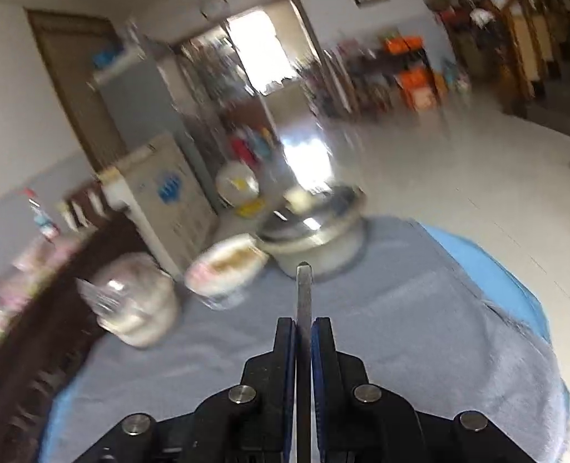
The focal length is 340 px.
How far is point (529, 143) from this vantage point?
196.1 centimetres

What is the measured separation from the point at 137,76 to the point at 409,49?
3.00 m

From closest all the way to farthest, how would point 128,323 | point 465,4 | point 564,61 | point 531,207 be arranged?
point 128,323, point 531,207, point 564,61, point 465,4

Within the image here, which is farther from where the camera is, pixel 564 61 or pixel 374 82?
pixel 374 82

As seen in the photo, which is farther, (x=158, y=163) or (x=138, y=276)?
(x=158, y=163)

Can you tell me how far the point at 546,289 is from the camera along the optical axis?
991 mm

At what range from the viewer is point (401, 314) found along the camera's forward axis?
46.3 centimetres

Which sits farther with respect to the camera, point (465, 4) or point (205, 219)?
point (465, 4)

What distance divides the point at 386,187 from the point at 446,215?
0.66 m

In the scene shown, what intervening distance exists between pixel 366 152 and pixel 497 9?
1.90 m

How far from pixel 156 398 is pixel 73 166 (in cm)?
233.3

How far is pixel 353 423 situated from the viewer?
0.07 metres

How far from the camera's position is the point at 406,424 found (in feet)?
0.22

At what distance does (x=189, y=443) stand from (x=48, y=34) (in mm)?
3430

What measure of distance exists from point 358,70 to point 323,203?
378.5cm

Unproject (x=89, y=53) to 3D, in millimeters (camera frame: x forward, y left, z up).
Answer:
(2709, 2000, 1810)

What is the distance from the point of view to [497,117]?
8.568ft

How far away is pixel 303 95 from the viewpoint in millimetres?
4685

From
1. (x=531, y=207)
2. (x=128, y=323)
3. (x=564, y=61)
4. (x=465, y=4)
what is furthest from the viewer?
(x=465, y=4)

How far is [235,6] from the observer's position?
3863 mm

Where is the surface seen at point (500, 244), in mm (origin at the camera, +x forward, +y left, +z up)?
(1329, -971, -54)

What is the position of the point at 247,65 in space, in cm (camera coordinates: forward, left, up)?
(443.5, 54.4, 235.6)

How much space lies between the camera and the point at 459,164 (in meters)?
2.14
